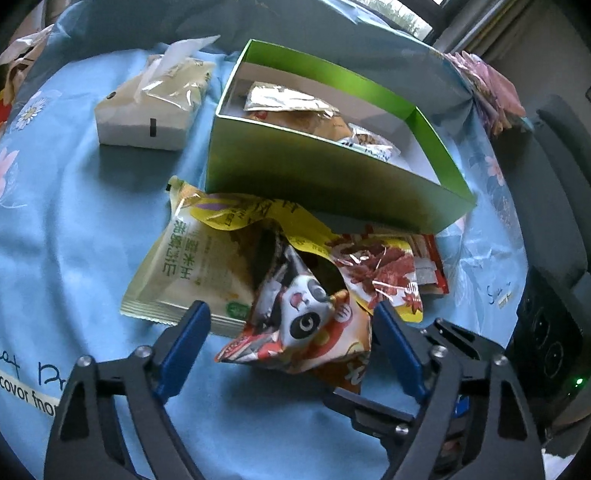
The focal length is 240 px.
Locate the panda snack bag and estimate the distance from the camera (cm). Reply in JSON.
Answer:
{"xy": [305, 320], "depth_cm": 10.4}

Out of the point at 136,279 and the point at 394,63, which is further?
the point at 394,63

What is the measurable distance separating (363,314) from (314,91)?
29.0 cm

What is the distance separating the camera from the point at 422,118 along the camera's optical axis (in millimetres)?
281

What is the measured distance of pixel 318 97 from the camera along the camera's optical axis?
284mm

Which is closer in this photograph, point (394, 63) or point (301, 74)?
point (301, 74)

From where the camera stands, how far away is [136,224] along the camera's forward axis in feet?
0.441

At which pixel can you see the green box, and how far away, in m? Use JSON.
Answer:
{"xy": [332, 175], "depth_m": 0.163}

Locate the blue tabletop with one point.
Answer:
[65, 221]

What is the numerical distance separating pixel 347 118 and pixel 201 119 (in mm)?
213

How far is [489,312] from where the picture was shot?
234 mm

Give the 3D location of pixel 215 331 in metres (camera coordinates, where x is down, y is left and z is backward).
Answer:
(0.054, 0.048, -0.125)

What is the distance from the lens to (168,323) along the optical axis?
116mm

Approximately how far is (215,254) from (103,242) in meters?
0.083

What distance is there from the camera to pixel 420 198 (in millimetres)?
189

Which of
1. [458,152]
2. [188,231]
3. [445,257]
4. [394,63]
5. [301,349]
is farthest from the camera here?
[458,152]

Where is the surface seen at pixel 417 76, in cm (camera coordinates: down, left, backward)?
(-42.8, -31.8, -43.9)

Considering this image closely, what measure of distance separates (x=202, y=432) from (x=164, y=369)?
0.072 meters

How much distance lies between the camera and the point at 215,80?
0.232 meters

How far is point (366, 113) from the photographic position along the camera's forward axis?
0.310m
